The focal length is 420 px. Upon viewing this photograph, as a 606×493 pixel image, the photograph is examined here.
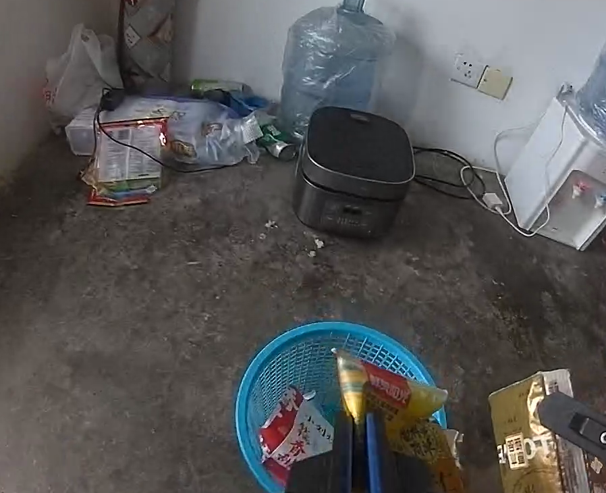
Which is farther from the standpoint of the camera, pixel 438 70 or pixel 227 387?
pixel 438 70

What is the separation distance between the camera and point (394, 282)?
2.910ft

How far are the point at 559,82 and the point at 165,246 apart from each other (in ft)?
3.80

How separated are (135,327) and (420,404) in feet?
2.32

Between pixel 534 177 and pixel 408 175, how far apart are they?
52.5 centimetres

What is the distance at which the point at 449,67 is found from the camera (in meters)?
1.10

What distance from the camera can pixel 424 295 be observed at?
0.88 meters

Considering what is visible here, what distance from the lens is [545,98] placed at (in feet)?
3.47

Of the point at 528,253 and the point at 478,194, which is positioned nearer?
the point at 528,253

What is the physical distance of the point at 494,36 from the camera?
3.241ft

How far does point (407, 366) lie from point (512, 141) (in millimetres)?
1008

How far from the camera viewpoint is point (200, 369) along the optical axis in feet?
2.27

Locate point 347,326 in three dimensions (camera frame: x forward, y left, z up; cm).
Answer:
(53.5, -5.7, -10.4)

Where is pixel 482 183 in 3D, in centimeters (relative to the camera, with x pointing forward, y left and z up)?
(121.9, -55.2, 21.6)

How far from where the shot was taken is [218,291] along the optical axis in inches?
31.83

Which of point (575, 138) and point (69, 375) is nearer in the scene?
point (69, 375)

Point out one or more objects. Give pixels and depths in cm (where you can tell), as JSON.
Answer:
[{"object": "blue plastic basket", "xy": [270, 372], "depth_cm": 51.1}, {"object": "carton", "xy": [533, 446]}, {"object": "dark rice cooker", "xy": [354, 169], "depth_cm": 80.6}, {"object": "yellow snack packet", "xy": [405, 405], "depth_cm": 12.3}, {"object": "large water jug", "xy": [331, 55]}, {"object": "white water dispenser", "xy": [573, 183]}]

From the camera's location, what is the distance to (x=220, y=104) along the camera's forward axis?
111.7cm
